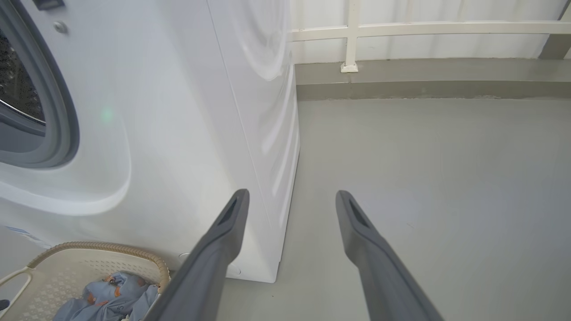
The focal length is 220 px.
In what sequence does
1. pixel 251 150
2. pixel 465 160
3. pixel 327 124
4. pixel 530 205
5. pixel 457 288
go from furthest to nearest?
pixel 327 124 → pixel 465 160 → pixel 530 205 → pixel 457 288 → pixel 251 150

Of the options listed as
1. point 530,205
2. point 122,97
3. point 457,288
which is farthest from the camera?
point 530,205

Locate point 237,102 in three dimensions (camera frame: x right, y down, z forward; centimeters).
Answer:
(-4.5, -5.6, 21.3)

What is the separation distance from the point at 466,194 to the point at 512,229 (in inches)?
4.18

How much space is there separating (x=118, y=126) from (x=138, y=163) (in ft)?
0.124

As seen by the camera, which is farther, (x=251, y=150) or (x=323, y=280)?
(x=323, y=280)

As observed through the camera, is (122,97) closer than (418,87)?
Yes

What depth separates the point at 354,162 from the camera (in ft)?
2.099

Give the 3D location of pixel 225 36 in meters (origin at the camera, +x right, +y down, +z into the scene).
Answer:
(-0.049, -0.104, 0.183)

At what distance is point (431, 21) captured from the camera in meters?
0.814

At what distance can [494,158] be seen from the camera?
58.3 cm

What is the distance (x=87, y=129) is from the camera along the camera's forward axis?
0.714ft

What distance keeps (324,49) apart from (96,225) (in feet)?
3.218

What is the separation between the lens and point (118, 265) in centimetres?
39.5

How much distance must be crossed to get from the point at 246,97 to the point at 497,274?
1.699 feet

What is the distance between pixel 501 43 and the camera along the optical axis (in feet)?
2.865

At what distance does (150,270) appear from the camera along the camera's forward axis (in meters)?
0.366

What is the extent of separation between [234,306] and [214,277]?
1.329ft

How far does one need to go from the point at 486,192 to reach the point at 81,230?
82.3 centimetres

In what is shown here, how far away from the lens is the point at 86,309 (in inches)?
13.02

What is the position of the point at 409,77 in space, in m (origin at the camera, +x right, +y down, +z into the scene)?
(0.485, -0.325, 0.858)

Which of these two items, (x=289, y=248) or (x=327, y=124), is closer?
(x=289, y=248)

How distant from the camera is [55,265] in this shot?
14.66 inches
